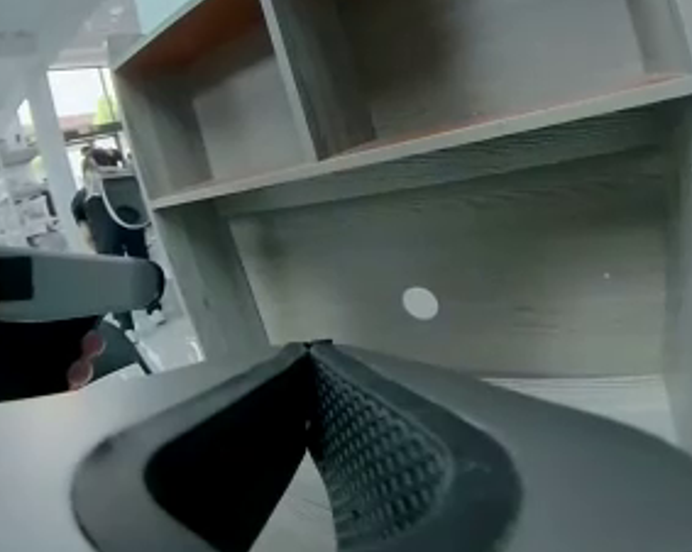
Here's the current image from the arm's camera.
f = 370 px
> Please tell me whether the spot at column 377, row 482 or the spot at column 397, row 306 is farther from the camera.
The spot at column 397, row 306
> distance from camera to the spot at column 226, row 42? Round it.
Approximately 18 inches
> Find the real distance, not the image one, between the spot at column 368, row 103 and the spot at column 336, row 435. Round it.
Approximately 16 inches
